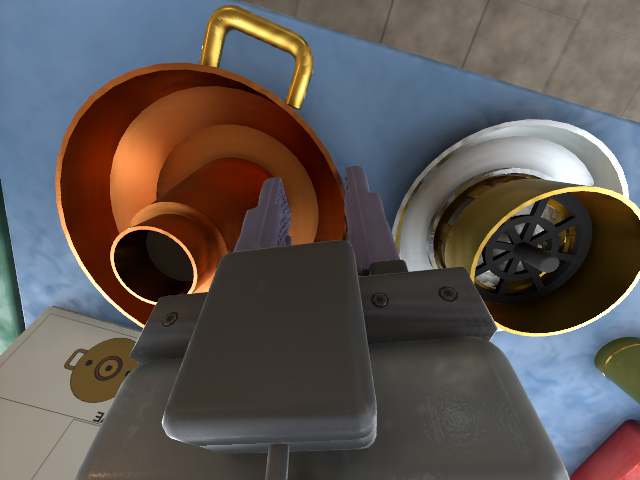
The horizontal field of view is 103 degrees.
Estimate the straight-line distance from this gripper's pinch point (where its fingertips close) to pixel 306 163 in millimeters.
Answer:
84

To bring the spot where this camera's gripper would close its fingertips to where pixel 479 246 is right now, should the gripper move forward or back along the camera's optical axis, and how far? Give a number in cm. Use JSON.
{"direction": "forward", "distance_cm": 2.7}

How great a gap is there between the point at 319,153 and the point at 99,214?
198 millimetres

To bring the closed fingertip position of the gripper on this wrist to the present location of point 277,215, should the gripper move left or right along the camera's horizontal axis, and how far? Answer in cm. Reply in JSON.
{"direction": "left", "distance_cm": 1.8}

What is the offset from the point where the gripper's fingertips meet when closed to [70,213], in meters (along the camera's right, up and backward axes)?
(-0.189, -0.009, -0.039)

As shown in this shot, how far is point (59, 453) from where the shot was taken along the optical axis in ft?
0.811

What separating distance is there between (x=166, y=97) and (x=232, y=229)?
0.420ft

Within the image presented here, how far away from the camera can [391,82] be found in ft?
0.730

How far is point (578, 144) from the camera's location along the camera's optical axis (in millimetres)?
217

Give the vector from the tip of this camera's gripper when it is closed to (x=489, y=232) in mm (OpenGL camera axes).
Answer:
(122, -24, -23)

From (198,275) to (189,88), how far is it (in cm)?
15.1

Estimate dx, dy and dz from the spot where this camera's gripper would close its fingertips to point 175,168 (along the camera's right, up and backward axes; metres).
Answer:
(-0.136, 0.039, -0.087)

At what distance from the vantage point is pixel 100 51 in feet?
0.745

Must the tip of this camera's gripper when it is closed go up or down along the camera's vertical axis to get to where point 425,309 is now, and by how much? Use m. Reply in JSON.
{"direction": "down", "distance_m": 0.047}

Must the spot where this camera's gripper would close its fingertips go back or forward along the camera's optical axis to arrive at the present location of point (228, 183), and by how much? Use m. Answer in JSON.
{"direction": "forward", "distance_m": 0.032}

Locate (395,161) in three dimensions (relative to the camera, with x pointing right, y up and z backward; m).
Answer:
(0.073, 0.076, -0.244)

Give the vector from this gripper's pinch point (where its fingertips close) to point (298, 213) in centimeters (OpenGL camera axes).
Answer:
(-1.9, -0.3, -9.5)

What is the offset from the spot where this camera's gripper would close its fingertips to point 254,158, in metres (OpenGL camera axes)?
(-0.058, 0.046, -0.080)

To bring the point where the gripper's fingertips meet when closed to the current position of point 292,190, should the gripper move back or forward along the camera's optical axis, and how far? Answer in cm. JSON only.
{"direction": "forward", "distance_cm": 8.8}

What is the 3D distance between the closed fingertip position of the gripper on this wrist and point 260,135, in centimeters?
11.0
